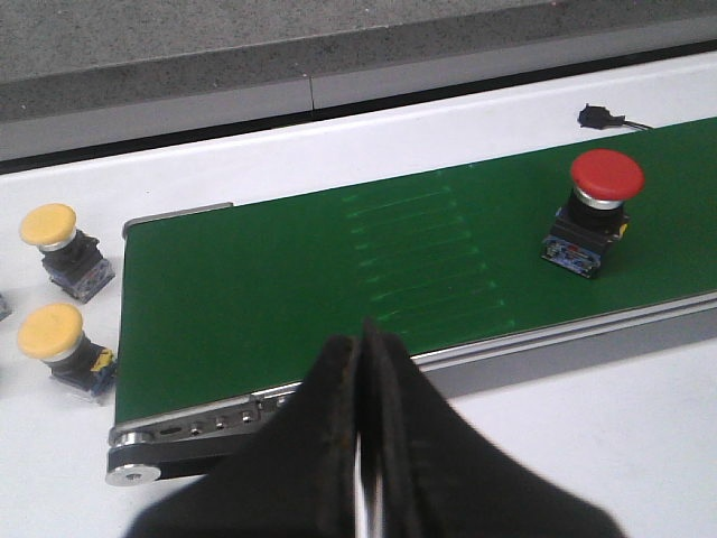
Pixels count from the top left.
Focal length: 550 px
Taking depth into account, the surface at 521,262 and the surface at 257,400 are 18.7 centimeters apart.
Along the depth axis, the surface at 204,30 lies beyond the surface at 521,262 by 14.6 centimeters.
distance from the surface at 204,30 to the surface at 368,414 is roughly 48.0 centimeters
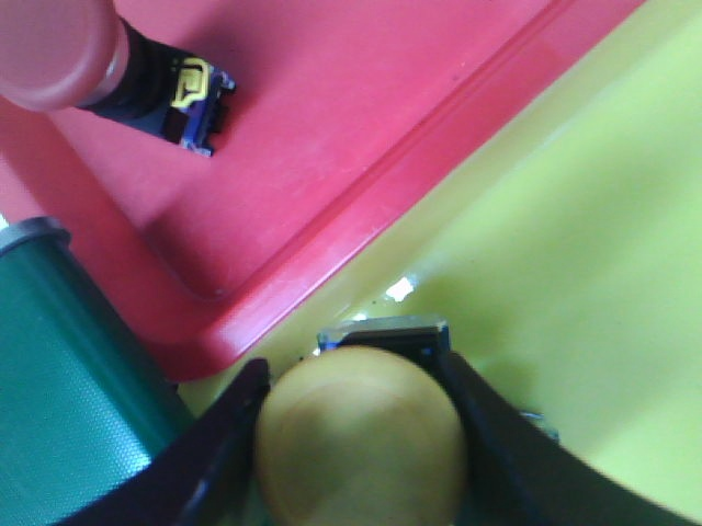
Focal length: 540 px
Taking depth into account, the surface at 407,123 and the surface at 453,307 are 6.8 centimeters apart.
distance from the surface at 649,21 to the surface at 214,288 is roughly 17.2 centimeters
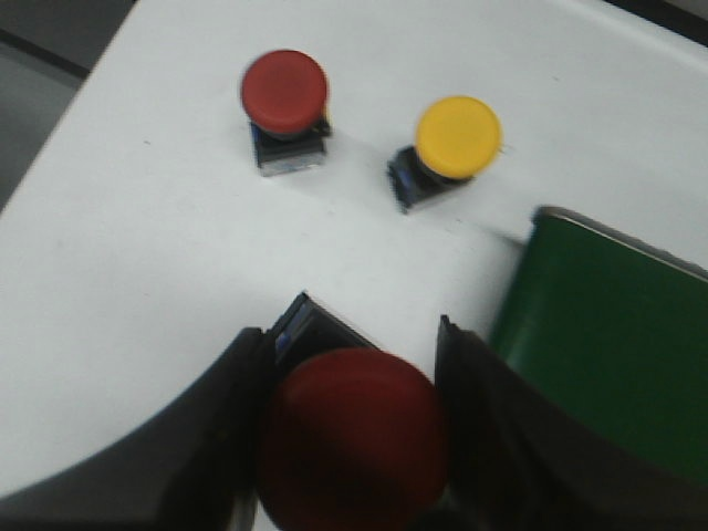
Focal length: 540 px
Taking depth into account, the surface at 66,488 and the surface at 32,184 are 27.1 centimeters apart.
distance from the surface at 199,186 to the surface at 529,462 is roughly 25.5 centimeters
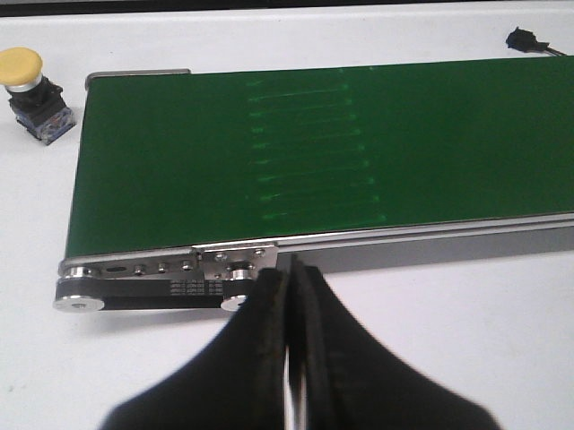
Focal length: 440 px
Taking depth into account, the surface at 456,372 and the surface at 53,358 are 27.6 centimeters apart.
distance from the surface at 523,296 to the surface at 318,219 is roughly 18.0 centimeters
